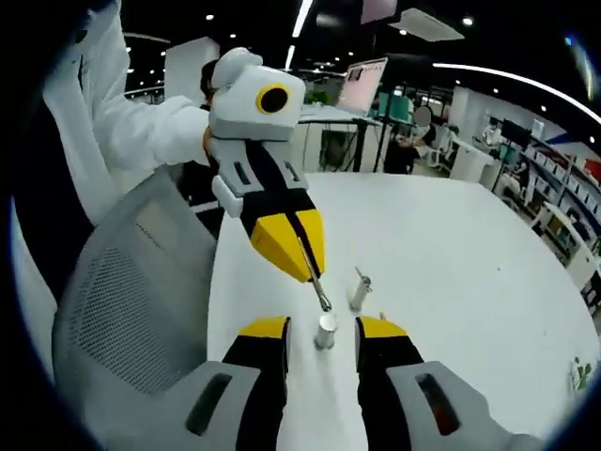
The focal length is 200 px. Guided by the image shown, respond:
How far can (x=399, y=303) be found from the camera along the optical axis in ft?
0.863

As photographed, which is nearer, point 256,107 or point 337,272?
point 256,107

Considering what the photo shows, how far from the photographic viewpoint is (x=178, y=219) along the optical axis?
0.889ft

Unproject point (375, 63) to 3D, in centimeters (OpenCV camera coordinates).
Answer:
(22.0, -59.1, 49.7)

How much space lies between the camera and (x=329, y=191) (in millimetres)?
517

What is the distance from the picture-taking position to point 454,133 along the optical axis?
261.6 centimetres

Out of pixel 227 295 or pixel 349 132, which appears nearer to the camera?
pixel 227 295

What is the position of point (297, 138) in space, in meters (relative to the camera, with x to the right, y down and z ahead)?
(-0.165, -0.972, 1.957)

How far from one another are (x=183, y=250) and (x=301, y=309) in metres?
0.202

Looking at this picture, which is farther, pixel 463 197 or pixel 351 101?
pixel 351 101

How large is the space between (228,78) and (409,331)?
34.9 cm

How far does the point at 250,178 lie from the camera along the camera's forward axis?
0.135 m

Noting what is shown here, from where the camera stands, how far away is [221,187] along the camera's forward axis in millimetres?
127

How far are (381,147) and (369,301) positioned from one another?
74.33 inches

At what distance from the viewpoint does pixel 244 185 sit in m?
0.129

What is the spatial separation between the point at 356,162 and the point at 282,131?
78.9 cm

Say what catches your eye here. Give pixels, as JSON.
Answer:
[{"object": "cotter pin", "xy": [318, 287]}]

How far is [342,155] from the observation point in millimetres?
2173
